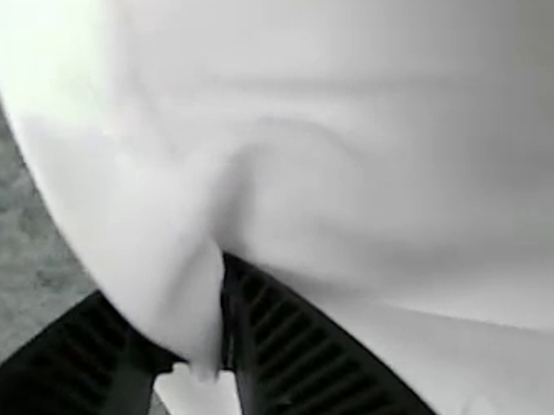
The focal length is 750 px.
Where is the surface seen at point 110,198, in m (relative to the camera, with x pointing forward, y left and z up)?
(0.111, 0.025, 0.001)

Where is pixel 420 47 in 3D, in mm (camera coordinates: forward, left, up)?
(101, -19, 21)

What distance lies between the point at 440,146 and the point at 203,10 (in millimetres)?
40

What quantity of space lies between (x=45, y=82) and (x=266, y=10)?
3.1cm

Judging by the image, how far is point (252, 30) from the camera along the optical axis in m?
0.097

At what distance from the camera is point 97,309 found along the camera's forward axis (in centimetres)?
11.0

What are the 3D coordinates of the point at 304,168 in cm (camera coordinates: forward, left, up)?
(11.1, -0.4, 0.6)

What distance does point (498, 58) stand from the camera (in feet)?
0.339

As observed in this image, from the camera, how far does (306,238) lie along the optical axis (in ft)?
0.390

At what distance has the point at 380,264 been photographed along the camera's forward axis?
0.407 feet

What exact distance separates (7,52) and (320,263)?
0.058 m

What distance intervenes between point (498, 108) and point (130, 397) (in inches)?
2.55

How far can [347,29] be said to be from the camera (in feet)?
0.321

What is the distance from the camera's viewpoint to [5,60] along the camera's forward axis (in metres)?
0.098

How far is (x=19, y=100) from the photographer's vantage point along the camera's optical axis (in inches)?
4.00

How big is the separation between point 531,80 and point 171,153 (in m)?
0.051

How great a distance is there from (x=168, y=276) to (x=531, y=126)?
5.8 centimetres

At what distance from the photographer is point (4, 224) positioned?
117 mm
